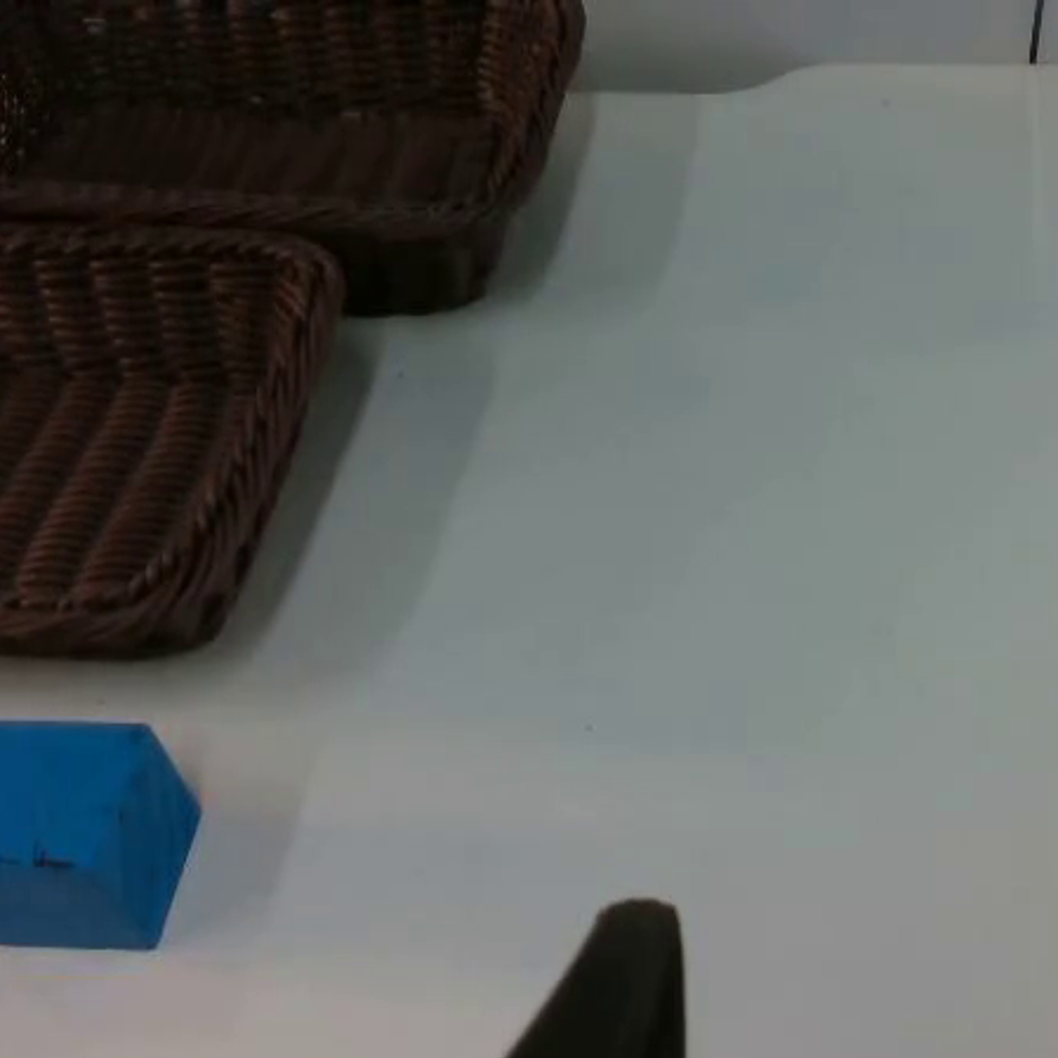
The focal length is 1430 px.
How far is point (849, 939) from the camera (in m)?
0.424
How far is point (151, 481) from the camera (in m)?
0.540
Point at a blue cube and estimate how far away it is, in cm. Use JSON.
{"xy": [95, 811], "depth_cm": 40.6}
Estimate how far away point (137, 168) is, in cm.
67.1
